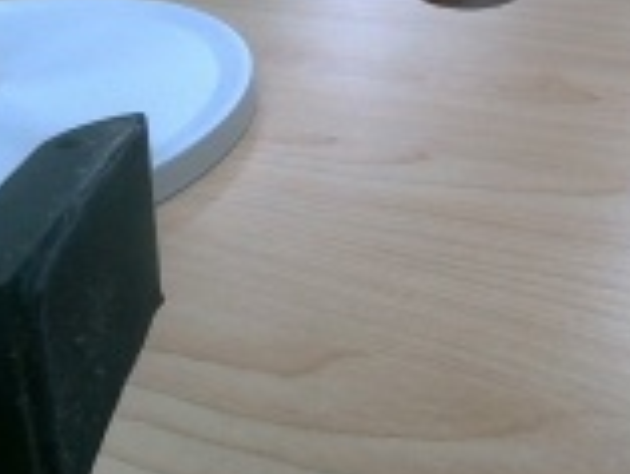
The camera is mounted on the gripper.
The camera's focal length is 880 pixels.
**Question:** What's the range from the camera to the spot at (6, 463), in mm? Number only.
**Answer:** 77

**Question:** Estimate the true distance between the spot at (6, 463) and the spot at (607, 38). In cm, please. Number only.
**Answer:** 34.3

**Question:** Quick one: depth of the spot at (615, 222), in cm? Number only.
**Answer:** 25.2

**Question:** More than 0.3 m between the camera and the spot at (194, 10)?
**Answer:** yes

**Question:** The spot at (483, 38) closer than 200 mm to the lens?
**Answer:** no

